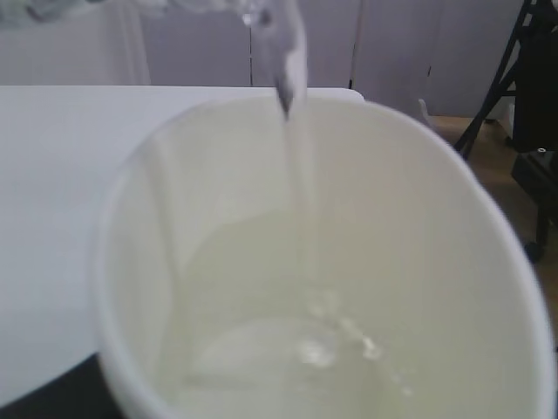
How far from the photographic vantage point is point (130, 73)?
1345mm

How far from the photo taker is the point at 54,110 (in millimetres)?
537

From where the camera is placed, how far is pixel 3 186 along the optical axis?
405mm

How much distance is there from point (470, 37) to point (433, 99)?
25.7 centimetres

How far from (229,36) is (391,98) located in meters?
0.678

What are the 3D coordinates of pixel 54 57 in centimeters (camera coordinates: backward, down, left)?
(-96.7, -30.8, 50.2)

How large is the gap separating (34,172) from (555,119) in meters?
1.247

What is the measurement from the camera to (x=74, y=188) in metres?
0.406

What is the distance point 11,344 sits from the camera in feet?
0.886

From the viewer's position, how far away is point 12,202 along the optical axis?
38.6cm

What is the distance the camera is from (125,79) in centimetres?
131.6

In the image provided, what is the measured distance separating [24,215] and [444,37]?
159.8 cm

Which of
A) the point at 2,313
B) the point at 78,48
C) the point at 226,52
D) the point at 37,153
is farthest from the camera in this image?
the point at 226,52

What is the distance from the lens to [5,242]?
0.344 meters

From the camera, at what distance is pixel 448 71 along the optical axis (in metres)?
1.688

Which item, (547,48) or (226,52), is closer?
(547,48)

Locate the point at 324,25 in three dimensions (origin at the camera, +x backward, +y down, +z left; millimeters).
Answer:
(-1475, -579, -156)

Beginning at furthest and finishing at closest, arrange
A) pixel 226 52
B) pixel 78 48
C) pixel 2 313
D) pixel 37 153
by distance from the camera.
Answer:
1. pixel 226 52
2. pixel 78 48
3. pixel 37 153
4. pixel 2 313

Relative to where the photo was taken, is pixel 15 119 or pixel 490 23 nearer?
pixel 15 119

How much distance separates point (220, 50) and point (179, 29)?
14.8 cm

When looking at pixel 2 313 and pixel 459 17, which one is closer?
pixel 2 313

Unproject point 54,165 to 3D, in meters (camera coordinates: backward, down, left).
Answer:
(-0.436, -0.030, 0.227)

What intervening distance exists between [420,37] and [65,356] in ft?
5.295
